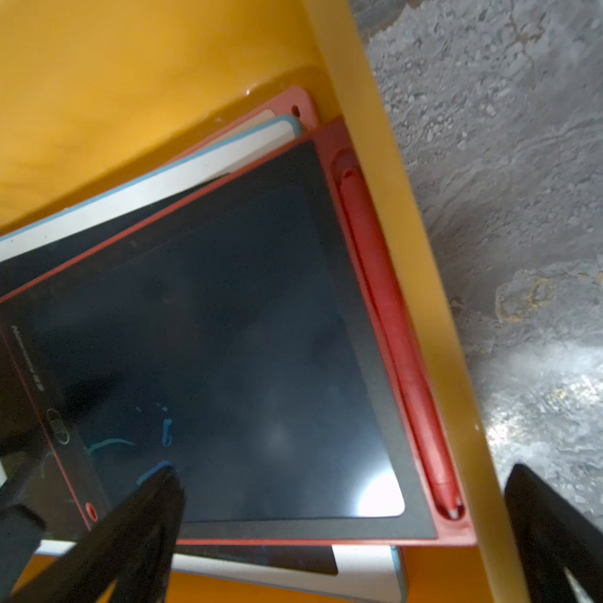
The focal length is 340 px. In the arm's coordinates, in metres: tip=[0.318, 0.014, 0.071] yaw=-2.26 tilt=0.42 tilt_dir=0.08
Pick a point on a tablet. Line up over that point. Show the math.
Tablet: pixel (214, 333)
Where the gripper would land: (390, 392)
Gap right in the picture ≈ -0.068 m
Gap up in the picture ≈ 0.028 m
Picture right, in the arm's axes = (cos(yaw), sin(yaw)) = (cos(-2.26), sin(-2.26)) = (-0.636, -0.772)
Picture up, in the arm's axes = (-sin(yaw), cos(yaw)) = (0.772, -0.636)
Move = gap right × picture right + gap up × picture up = -0.068 × (-0.636, -0.772) + 0.028 × (0.772, -0.636) = (0.065, 0.035) m
Target = tip + move = (0.318, 0.014) + (0.065, 0.035) = (0.383, 0.049) m
Distance to move = √(0.065² + 0.035²) = 0.074 m
Lined up before moving (within 0.02 m)? 0.074 ≥ 0.02, so no
